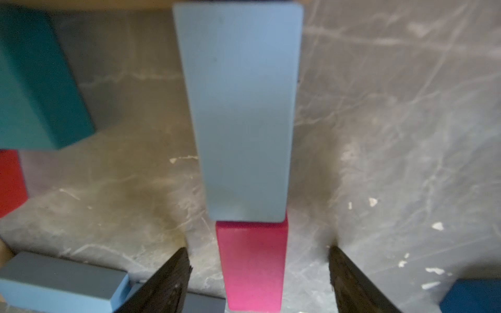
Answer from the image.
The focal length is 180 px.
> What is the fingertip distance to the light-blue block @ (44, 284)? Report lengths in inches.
4.5
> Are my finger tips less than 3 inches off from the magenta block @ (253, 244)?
Yep
